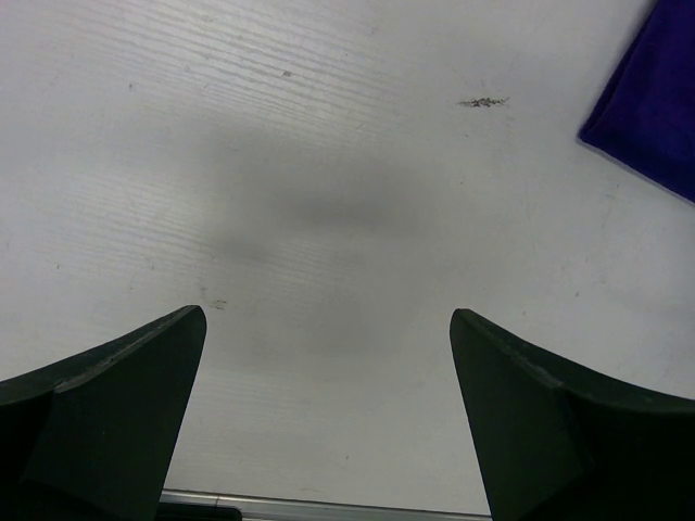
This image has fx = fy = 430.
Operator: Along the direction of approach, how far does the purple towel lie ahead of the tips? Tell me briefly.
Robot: 15.1 cm along the approach axis.
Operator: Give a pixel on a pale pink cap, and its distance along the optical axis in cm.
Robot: I can't tell, because I don't see any pale pink cap.
